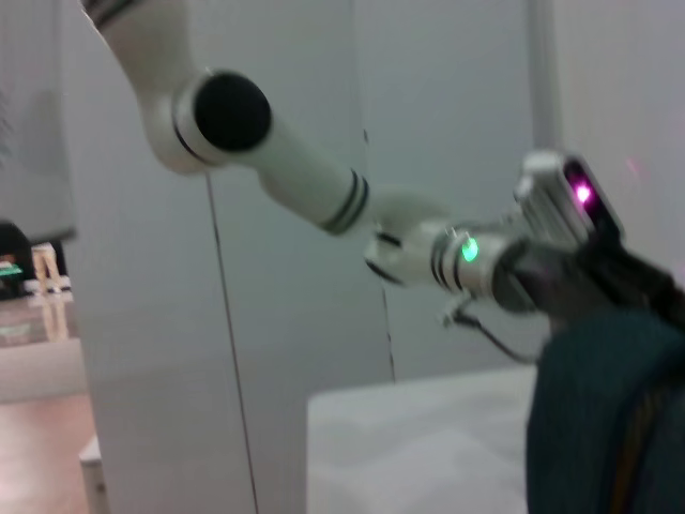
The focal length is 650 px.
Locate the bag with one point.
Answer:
[599, 427]

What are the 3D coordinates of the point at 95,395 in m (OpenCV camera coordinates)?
(-0.702, 0.378, 1.809)

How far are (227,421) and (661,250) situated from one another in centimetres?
123.6

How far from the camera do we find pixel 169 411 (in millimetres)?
1804

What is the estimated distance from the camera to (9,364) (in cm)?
445.9

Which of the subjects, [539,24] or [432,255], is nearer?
[432,255]

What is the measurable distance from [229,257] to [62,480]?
6.148 feet

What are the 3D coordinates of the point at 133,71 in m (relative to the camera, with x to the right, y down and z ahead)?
(-0.168, -0.146, 0.506)

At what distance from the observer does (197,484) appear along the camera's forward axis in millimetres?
1855

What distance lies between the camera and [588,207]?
17.35 inches

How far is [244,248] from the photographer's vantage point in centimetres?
169.3

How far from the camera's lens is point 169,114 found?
0.498 meters

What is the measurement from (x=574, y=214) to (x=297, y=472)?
1.542 m

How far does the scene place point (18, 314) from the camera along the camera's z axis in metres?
4.710

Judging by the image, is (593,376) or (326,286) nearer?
(593,376)

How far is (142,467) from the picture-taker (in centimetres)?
185.5

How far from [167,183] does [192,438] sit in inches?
27.99
